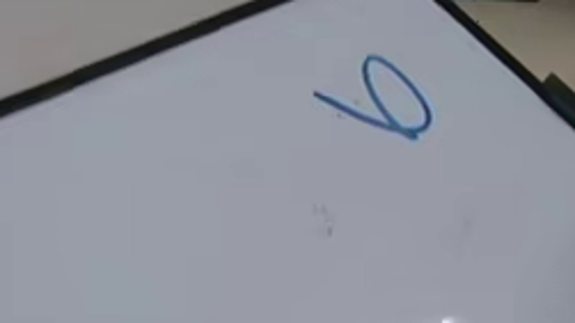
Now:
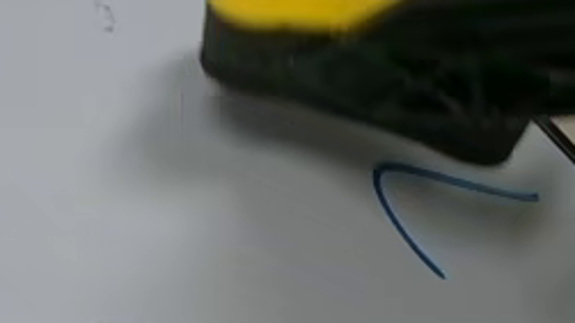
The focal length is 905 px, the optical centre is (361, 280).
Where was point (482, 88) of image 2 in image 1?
moved
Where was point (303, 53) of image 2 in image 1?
moved
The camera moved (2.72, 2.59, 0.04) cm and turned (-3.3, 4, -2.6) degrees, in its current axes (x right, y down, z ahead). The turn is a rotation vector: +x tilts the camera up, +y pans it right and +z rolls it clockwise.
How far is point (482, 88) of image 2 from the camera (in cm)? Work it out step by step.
In image 1: it moved, so can't triangulate
Depth by eye ≈ 15.7 cm
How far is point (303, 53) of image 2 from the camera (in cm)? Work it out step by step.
In image 1: it moved, so can't triangulate
Depth by eye ≈ 16.3 cm
